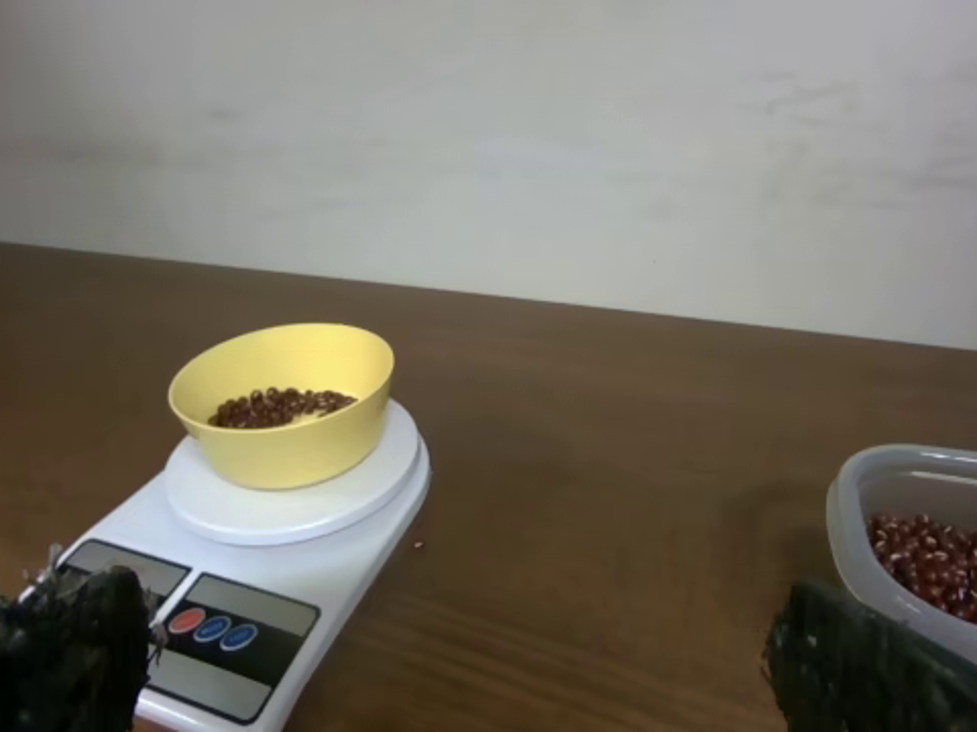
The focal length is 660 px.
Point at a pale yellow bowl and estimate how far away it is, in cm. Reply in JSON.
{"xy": [318, 356], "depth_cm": 40.7}
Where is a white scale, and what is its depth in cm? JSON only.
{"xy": [259, 560], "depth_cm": 31.9}
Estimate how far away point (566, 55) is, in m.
0.545
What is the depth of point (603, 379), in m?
0.510
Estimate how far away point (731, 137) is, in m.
0.527
